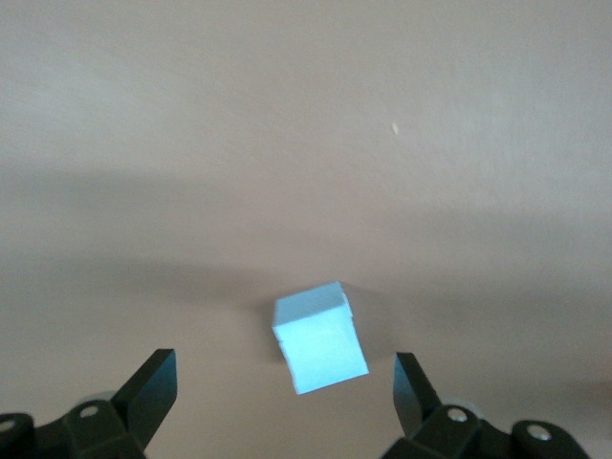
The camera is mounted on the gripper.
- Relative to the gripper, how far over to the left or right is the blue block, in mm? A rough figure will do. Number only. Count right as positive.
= +13
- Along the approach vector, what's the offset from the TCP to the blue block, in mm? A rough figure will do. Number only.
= 105
